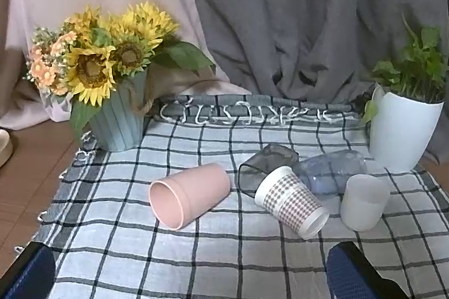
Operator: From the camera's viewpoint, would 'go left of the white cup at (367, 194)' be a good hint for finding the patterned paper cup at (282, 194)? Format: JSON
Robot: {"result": "yes"}
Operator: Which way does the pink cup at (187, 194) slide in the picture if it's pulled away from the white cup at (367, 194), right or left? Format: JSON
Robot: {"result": "left"}
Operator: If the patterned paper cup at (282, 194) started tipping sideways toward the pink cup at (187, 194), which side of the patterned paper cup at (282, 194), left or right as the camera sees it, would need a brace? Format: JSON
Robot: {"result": "left"}
